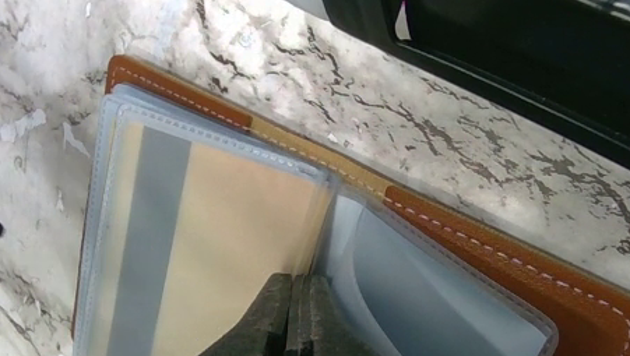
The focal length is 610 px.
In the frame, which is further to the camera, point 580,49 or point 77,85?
point 77,85

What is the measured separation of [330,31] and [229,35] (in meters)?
0.033

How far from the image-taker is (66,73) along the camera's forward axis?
0.691 ft

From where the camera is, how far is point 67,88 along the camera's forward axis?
0.211m

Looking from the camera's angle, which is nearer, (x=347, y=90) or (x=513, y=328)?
(x=513, y=328)

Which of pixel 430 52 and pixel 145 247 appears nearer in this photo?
pixel 430 52

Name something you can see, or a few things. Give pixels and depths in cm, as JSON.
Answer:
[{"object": "card holder", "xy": [585, 321], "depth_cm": 11.3}]

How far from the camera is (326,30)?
144 millimetres

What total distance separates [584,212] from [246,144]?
3.12 inches

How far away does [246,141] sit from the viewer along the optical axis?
155 mm

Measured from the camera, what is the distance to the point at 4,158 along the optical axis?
243 mm

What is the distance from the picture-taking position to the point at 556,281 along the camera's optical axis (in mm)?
116

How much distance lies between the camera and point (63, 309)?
0.757 feet

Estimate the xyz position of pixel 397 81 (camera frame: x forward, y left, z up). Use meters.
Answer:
(0.134, -0.018, 0.021)

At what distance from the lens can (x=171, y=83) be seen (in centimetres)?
17.5

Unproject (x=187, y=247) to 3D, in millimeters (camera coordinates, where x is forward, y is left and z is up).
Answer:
(162, 34, -19)

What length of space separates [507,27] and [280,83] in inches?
3.25
